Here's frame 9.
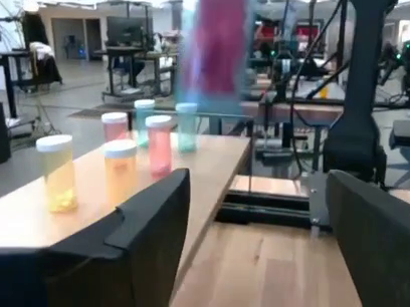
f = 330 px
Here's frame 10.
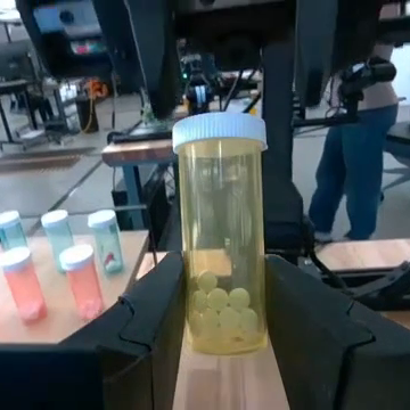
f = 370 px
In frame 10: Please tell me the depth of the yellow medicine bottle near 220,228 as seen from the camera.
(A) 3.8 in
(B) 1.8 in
(A)
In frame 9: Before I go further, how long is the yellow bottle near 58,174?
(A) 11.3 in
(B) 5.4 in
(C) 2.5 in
(C)
